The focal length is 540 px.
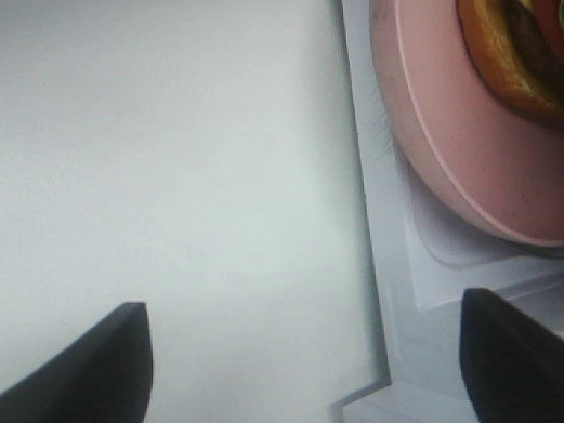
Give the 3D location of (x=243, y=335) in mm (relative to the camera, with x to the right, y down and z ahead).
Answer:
(-20, 64, 282)

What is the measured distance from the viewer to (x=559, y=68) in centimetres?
27.7

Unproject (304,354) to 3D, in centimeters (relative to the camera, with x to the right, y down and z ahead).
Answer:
(1.3, 7.8, 30.0)

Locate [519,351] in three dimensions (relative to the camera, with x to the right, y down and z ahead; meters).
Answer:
(0.041, 0.024, 0.095)

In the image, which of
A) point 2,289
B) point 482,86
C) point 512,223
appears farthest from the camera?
point 482,86

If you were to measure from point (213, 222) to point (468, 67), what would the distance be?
16.3cm

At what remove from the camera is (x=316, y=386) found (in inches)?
11.94

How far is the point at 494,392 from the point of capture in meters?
0.11

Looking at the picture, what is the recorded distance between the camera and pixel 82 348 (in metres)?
0.10

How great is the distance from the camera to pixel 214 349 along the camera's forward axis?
10.79 inches

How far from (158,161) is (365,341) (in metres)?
0.16

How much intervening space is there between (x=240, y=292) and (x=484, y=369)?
7.24 inches

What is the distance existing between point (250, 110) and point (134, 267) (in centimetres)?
10.2

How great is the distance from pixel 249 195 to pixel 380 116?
0.262 feet

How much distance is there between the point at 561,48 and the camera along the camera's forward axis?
0.25 meters

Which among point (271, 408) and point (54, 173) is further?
point (271, 408)

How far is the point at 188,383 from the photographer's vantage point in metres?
0.27

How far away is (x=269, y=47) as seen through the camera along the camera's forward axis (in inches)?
11.82

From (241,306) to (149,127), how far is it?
102 millimetres

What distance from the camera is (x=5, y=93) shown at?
9.20 inches

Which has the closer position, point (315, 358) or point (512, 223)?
point (512, 223)

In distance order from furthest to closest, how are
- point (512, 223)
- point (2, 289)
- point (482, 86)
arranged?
point (482, 86) > point (512, 223) > point (2, 289)
